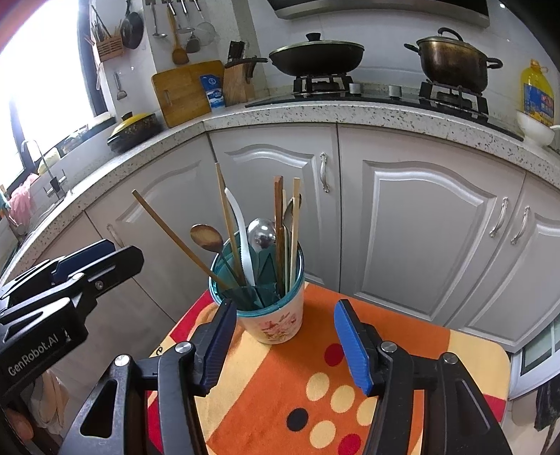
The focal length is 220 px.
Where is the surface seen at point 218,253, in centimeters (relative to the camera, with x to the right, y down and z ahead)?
(-8.2, 3.4, 28.4)

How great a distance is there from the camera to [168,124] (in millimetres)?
785

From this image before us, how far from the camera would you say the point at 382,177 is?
0.454 m

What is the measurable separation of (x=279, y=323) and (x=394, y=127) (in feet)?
1.291

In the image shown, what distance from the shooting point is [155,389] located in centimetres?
5.7

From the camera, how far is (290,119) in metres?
0.469

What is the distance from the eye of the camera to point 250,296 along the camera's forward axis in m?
0.288

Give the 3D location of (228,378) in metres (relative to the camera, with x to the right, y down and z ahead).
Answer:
(-0.078, 0.219, 0.260)

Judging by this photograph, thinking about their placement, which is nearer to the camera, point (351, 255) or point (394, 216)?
point (394, 216)

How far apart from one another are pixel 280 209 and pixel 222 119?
0.467 metres

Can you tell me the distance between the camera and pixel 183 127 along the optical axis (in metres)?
0.620

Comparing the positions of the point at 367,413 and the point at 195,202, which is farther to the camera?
the point at 195,202

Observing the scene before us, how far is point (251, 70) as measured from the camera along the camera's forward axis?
81.4 cm

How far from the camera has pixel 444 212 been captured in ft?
1.301

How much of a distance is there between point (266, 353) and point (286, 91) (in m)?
1.141

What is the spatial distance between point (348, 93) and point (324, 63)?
0.479 ft

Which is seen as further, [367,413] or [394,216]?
[394,216]

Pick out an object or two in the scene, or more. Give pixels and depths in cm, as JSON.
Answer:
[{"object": "orange patterned cloth", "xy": [417, 405], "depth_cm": 17.1}, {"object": "wooden spoon", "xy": [206, 238], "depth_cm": 26.0}, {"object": "metal spoon", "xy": [261, 236], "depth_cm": 28.8}]
